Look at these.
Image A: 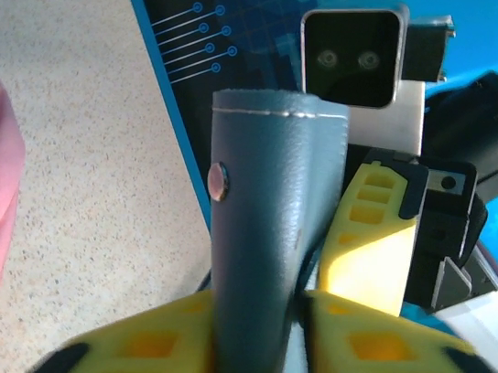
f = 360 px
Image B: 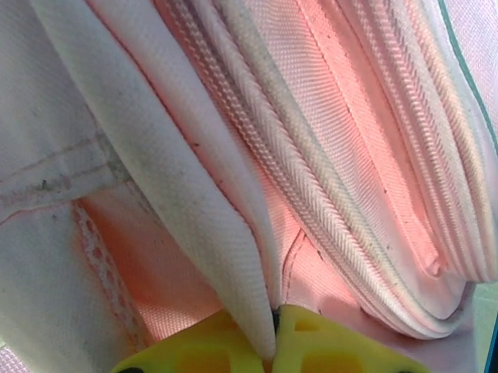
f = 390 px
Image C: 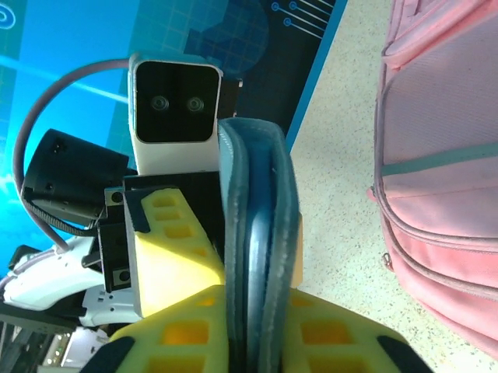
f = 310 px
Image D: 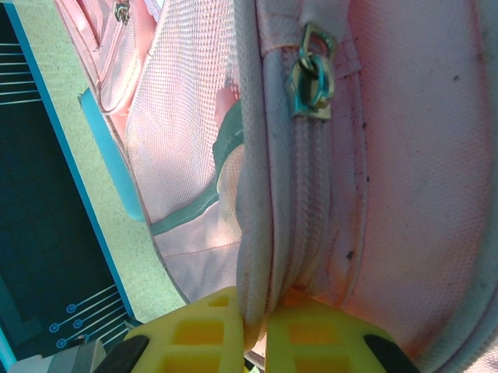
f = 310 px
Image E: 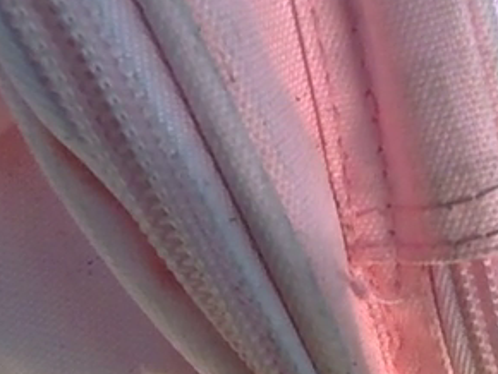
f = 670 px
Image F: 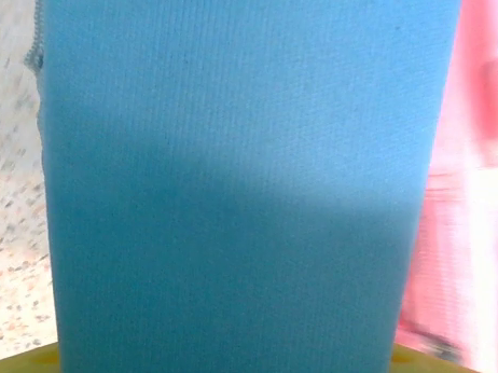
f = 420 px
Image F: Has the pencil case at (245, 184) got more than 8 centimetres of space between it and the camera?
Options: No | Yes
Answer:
No
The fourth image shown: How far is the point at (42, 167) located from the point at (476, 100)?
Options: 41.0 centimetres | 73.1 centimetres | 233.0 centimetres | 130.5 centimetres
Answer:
73.1 centimetres
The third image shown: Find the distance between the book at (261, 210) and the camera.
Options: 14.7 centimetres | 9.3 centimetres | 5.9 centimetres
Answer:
5.9 centimetres
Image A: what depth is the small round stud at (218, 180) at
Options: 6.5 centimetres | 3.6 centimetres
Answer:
6.5 centimetres
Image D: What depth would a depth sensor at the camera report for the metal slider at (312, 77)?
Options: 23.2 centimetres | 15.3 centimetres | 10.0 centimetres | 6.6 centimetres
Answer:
6.6 centimetres
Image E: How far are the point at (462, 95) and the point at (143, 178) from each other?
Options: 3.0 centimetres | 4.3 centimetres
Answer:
4.3 centimetres
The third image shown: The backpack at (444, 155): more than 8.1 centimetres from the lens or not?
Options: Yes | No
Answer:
Yes
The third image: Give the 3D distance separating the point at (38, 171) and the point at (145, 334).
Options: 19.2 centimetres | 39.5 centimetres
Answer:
19.2 centimetres
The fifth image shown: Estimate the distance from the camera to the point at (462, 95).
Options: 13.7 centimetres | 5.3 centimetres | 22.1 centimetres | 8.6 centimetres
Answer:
8.6 centimetres
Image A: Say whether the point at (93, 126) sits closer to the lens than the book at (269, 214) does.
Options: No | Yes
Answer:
No
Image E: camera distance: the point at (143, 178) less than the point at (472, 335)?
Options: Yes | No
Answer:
Yes
